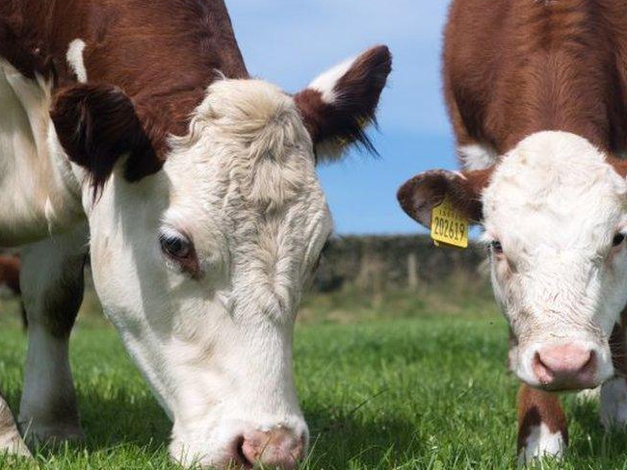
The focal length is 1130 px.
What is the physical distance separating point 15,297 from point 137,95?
2206 cm

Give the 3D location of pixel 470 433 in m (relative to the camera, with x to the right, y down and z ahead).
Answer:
(0.69, 0.88, 5.00)

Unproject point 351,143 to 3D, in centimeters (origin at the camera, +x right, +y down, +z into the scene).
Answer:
(15, -36, 446)

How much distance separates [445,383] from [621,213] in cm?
266

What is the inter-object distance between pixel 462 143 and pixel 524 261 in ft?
6.30

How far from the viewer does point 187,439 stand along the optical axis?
3.77 metres

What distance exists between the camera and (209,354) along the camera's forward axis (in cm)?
380

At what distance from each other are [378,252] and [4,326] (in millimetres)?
9462

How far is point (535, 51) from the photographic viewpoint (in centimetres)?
506

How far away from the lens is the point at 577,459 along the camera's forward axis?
423 centimetres

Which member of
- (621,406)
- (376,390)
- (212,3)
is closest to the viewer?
(212,3)

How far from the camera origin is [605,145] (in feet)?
15.6

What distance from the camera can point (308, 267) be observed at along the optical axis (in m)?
3.87

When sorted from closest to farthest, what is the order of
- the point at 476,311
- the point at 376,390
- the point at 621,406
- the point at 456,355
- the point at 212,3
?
the point at 212,3 < the point at 621,406 < the point at 376,390 < the point at 456,355 < the point at 476,311

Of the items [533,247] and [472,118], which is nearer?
[533,247]

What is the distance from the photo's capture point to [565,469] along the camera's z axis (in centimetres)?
392

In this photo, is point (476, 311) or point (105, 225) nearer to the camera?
point (105, 225)

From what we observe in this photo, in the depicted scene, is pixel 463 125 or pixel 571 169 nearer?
pixel 571 169

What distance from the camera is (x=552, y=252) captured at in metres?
4.06

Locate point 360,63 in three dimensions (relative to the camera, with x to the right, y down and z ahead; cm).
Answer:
(19, -68, 447)

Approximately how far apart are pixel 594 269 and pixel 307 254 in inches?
42.3

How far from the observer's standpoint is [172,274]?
3.88 meters

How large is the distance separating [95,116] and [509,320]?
5.80ft
